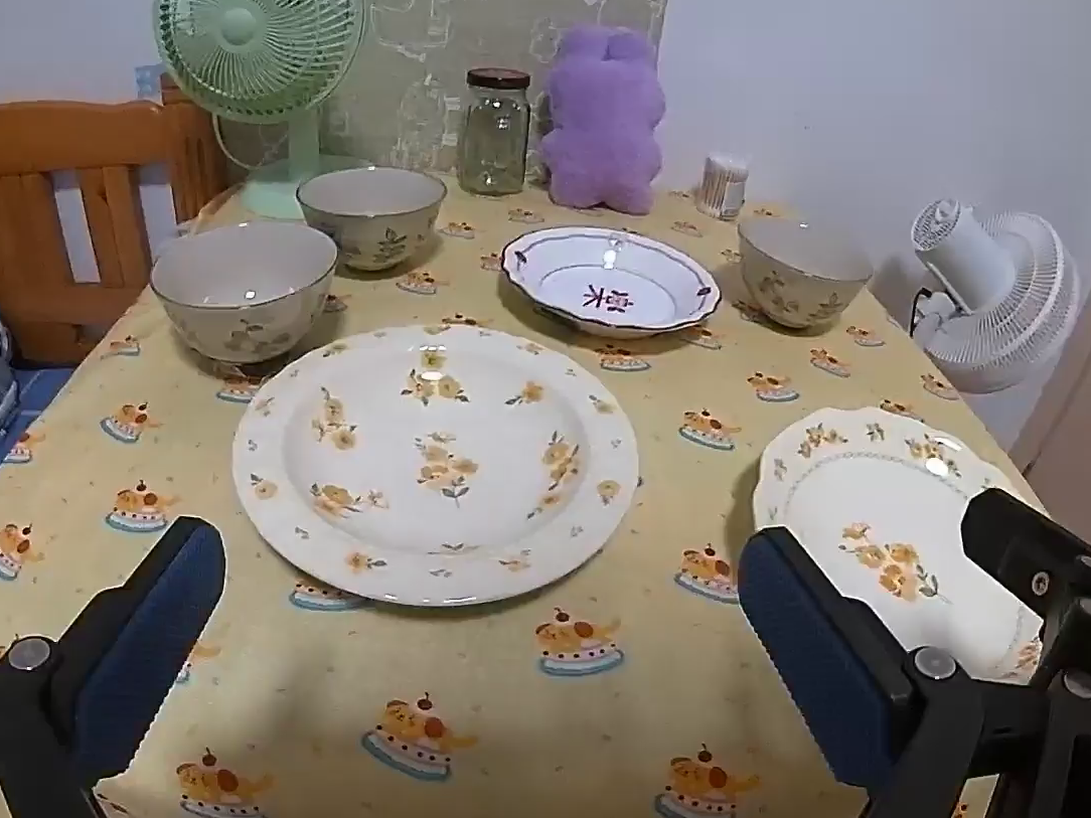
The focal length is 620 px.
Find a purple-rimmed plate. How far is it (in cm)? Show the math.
Pixel: (611, 282)
Endpoints: (500, 266), (721, 299)
Apparent span = sqrt((721 - 500)^2 + (299 - 266)^2) = 223 px
Physical span ≈ 17.6 cm
Distance from the camera = focal length * physical span / apparent span = 620 * 17.6 / 223 = 48.9 cm
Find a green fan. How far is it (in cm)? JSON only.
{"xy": [262, 45], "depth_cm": 47.9}
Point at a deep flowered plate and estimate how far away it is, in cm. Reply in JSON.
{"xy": [435, 461], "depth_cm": 33.2}
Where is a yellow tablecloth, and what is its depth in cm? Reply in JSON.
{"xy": [272, 700], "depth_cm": 21.0}
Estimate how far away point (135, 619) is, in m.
0.074
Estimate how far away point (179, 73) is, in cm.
51.9
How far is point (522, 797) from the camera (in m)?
0.184
